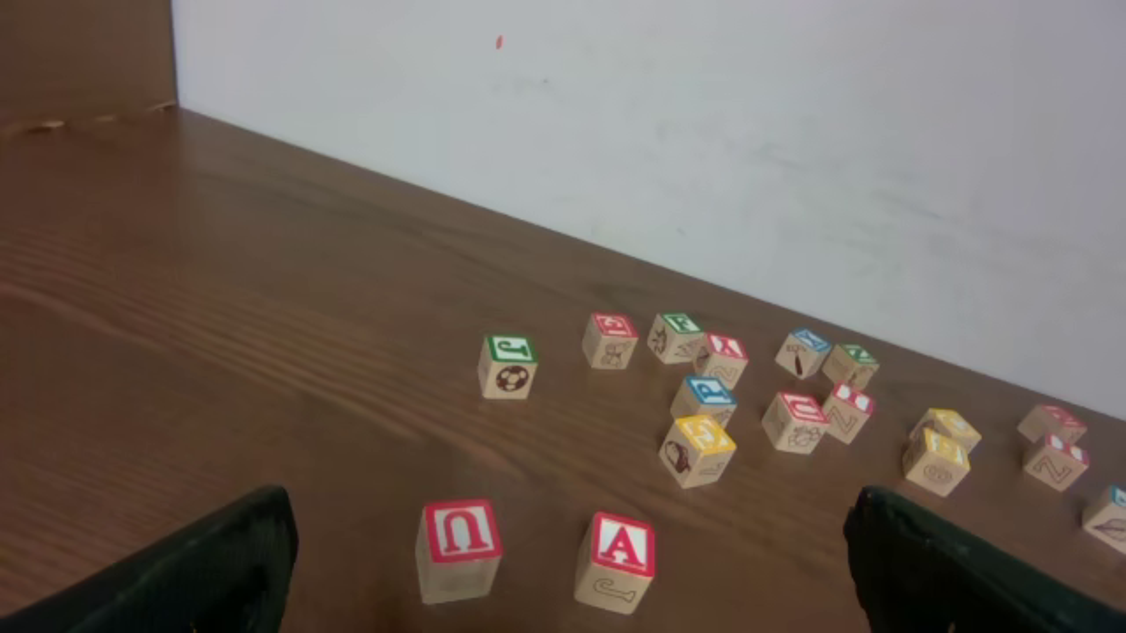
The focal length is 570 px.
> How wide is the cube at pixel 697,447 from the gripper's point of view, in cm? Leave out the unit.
4.3
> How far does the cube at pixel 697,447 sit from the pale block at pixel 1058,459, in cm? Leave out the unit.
33.7
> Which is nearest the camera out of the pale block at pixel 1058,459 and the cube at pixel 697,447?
cube
